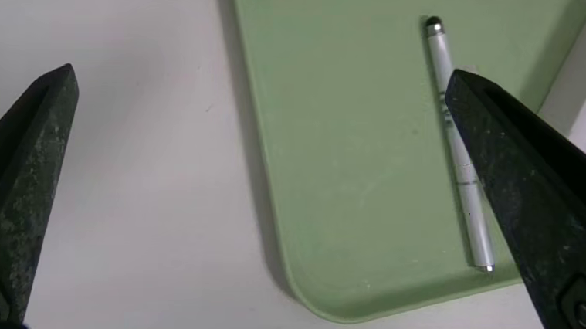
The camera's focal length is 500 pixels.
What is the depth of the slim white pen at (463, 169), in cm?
26.8
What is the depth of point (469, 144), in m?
0.114
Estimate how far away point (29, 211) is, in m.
0.090
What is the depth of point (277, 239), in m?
0.261
